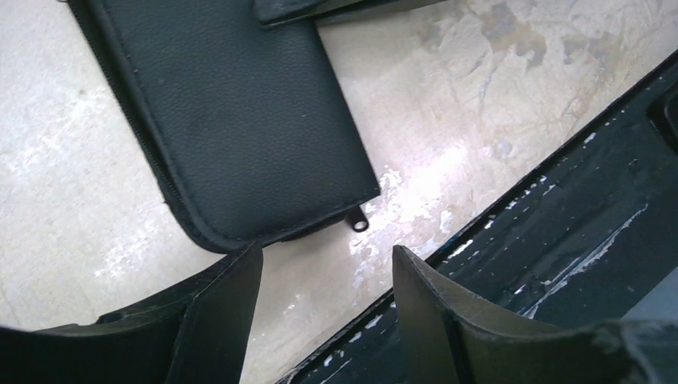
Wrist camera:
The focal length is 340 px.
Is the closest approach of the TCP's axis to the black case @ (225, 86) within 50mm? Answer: no
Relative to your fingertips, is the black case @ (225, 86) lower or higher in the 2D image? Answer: In the 2D image, the black case @ (225, 86) appears higher than the fingertips.
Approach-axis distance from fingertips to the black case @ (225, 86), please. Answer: 60mm from the fingertips.
